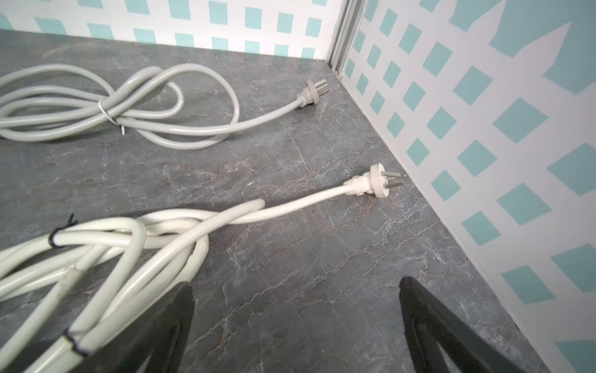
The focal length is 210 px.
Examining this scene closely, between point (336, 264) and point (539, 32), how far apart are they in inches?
10.42

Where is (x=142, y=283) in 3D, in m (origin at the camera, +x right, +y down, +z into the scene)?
(-0.080, 0.051, 0.111)

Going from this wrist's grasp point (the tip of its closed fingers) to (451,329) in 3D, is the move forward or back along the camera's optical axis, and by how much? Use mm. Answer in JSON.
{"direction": "back", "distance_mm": 29}

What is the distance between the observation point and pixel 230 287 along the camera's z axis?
0.149m

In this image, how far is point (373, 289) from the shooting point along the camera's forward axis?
0.170 metres

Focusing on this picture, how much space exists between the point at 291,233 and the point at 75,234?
14.6 cm

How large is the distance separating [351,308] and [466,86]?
26.6 cm

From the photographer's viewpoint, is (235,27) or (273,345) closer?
(273,345)

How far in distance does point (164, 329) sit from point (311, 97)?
0.285m

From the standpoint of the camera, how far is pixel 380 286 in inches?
6.80

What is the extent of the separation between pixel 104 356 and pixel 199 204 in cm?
12.6

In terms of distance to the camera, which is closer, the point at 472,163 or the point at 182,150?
the point at 182,150

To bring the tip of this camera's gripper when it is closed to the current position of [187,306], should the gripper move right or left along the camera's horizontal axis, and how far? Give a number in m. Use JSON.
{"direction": "left", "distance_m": 0.049}

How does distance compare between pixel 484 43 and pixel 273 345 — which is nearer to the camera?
pixel 273 345

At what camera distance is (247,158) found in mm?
224

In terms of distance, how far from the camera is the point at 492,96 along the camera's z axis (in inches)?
8.78

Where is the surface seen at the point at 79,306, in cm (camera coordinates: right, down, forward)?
(-13.1, 7.2, 12.8)

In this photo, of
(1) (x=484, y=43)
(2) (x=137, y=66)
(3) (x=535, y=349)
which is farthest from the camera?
(2) (x=137, y=66)

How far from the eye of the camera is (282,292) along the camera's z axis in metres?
0.154

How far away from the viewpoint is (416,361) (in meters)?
0.085

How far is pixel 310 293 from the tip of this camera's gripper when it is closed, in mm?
70

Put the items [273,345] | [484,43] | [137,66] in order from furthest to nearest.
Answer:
1. [137,66]
2. [484,43]
3. [273,345]

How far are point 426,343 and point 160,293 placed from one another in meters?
0.130

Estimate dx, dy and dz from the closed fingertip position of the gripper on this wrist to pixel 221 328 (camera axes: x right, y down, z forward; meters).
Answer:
(-0.047, 0.038, 0.040)

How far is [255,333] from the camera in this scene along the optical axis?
13.7 cm

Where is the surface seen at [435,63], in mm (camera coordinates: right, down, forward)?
(191, -146, 280)

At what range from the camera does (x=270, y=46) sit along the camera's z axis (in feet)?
1.425
